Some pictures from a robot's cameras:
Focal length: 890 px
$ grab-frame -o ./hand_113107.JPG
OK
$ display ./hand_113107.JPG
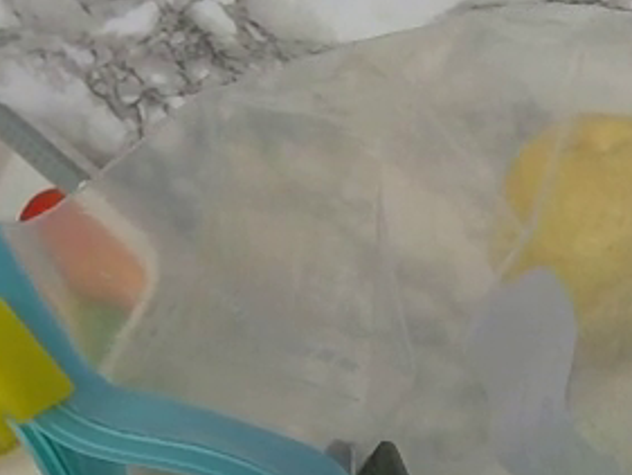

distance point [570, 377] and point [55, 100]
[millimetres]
346 mm
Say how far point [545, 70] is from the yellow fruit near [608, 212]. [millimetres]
74 mm
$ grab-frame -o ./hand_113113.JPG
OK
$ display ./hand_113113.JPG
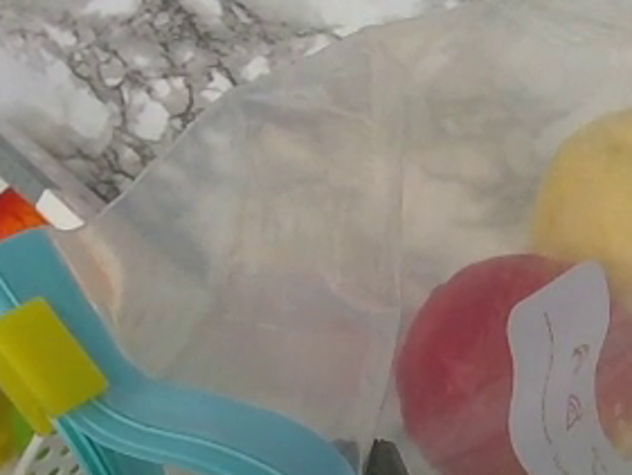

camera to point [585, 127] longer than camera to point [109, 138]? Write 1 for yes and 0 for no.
0
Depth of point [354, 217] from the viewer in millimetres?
414 mm
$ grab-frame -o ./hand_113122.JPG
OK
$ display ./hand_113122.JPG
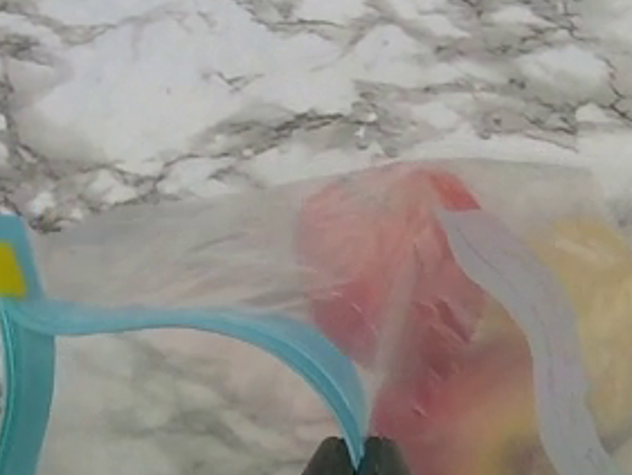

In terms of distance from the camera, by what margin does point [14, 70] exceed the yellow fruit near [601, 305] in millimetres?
141 mm
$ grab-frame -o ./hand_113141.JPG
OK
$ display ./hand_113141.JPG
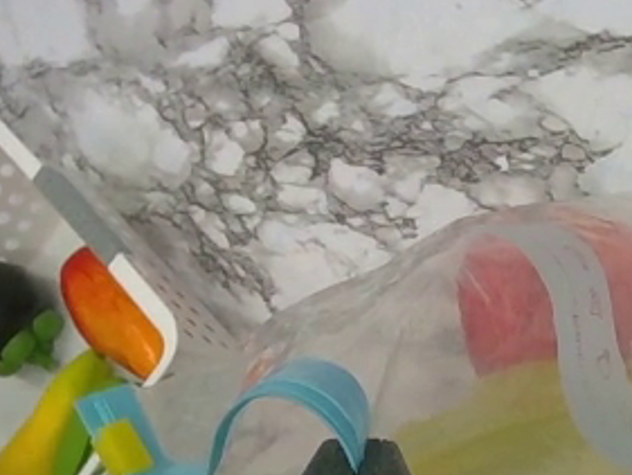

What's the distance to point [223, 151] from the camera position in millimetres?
535 mm
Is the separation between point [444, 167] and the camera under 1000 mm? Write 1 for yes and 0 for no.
1
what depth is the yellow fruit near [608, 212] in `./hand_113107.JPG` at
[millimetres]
370 mm
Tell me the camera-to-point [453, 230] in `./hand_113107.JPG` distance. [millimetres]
414 mm
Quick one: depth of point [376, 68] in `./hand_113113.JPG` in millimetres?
426 mm
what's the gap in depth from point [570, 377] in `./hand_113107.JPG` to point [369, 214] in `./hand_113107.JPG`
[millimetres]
72 mm
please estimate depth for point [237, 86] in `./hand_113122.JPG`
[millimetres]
478 mm
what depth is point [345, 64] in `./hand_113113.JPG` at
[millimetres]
434 mm
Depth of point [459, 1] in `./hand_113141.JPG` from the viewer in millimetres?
476 mm
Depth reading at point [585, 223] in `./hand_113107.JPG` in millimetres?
374 mm
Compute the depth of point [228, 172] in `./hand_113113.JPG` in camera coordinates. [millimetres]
440 mm
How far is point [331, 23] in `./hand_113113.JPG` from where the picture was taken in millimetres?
444 mm
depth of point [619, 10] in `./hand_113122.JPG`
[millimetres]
426 mm
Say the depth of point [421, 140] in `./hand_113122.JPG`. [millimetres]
437 mm
